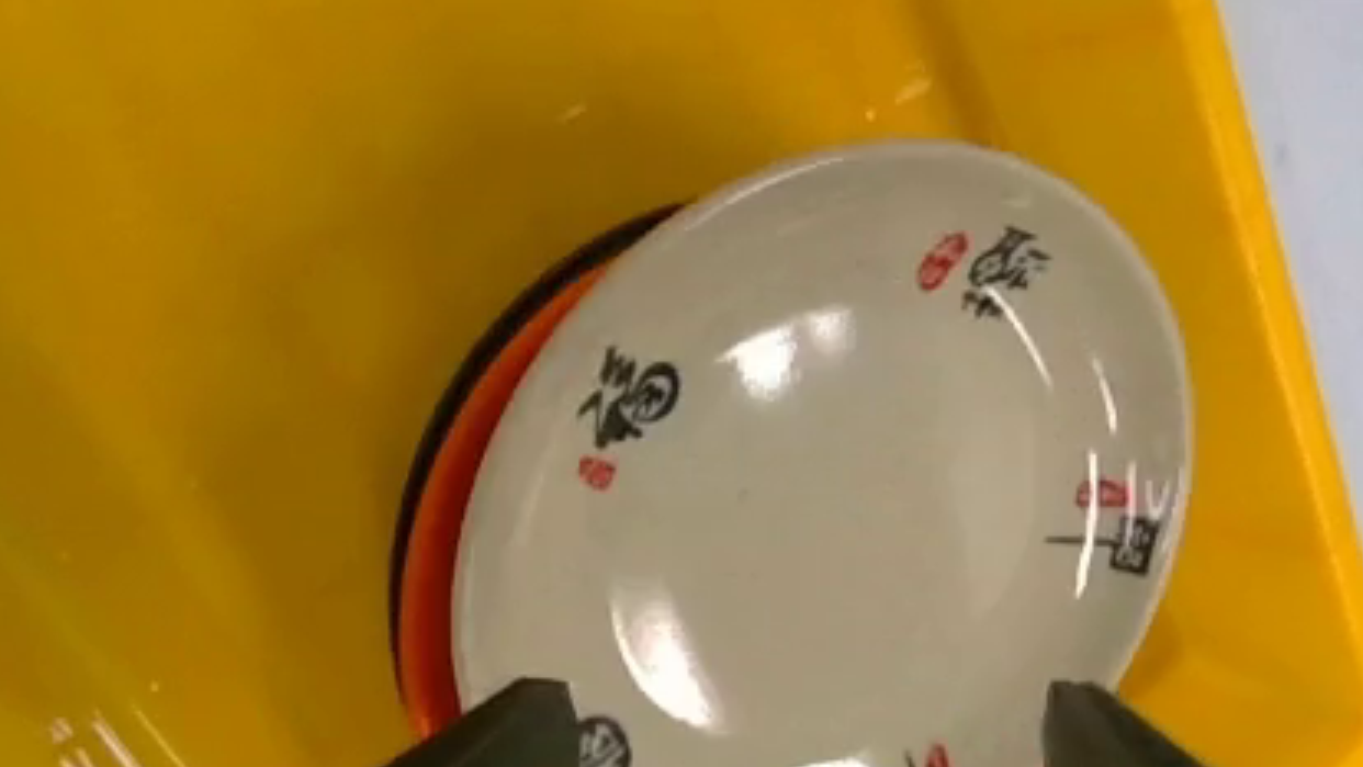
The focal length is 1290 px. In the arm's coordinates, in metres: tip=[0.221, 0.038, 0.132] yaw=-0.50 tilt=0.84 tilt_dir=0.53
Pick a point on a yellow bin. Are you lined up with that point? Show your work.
Yellow bin: at (218, 70)
Spot straight below the gripper: (581, 582)
Error right in the picture ≈ -0.045 m
Error up in the picture ≈ 0.086 m
Picture right, in the arm's axes = (cos(yaw), sin(yaw)) = (cos(-0.50), sin(-0.50)) = (0.878, -0.479)
Picture up, in the arm's axes = (-sin(yaw), cos(yaw)) = (0.479, 0.878)
Move = error right × picture right + error up × picture up = -0.045 × (0.878, -0.479) + 0.086 × (0.479, 0.878) = (0.002, 0.097) m
Goal = tip + move = (0.221, 0.038) + (0.002, 0.097) = (0.223, 0.135) m
Length of the move = √(0.002² + 0.097²) = 0.097 m
Lined up (within 0.02 m)? 0.097 ≥ 0.02, so no
